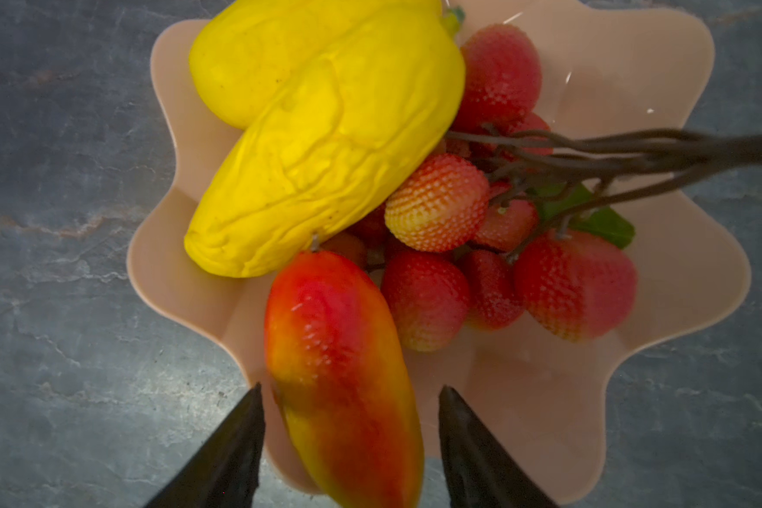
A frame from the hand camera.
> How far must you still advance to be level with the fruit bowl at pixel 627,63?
9.4 cm
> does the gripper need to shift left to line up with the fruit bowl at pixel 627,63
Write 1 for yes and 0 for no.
0
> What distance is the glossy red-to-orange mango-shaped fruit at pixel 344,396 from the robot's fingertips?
1.4 cm
